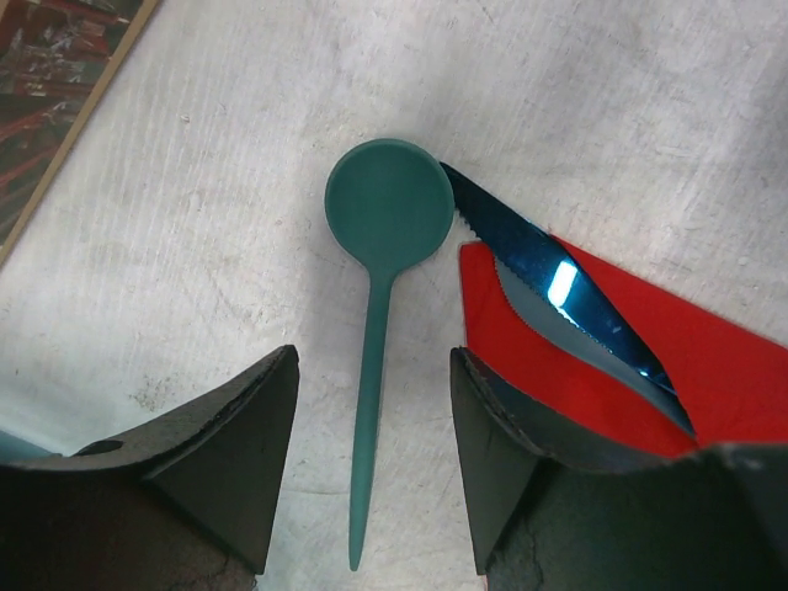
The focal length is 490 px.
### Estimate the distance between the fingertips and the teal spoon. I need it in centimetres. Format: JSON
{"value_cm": 5.1}

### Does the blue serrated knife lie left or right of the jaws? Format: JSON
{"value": "right"}

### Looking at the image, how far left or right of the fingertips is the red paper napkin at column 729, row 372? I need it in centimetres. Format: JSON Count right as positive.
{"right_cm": 12.5}

